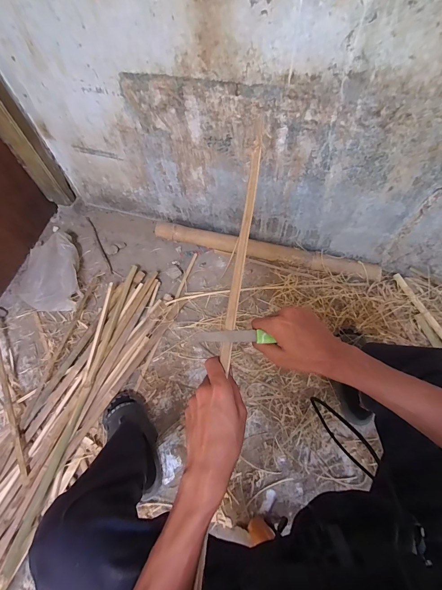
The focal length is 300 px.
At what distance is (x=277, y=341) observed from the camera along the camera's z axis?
0.436 m

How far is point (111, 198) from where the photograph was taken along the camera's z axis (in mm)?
1275

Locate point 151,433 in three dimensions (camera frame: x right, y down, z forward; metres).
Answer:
(-0.212, 0.421, 0.924)

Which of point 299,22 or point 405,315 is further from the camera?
point 405,315

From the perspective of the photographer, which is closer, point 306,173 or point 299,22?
point 299,22

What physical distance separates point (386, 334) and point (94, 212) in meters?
1.272

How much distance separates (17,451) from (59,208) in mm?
971

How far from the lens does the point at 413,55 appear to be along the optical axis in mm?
569

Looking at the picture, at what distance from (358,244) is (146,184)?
79.9 centimetres

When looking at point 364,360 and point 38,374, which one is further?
point 38,374

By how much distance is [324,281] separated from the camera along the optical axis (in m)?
1.112

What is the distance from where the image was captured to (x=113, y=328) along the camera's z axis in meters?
1.044

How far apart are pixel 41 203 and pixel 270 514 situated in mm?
1414

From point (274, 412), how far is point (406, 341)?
49.8cm

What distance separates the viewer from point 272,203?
102.0 centimetres

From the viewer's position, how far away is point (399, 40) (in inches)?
21.91

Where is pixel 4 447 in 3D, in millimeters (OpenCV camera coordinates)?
(-667, 468, 938)

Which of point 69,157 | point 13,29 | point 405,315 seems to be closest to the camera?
point 13,29

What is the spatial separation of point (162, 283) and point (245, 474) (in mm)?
693

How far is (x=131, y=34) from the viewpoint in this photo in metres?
0.684

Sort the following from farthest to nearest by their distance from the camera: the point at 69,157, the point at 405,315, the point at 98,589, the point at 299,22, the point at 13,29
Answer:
the point at 69,157, the point at 405,315, the point at 13,29, the point at 299,22, the point at 98,589

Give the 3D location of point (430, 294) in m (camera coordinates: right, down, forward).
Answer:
(0.753, -0.001, 1.092)

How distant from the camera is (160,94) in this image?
793 mm
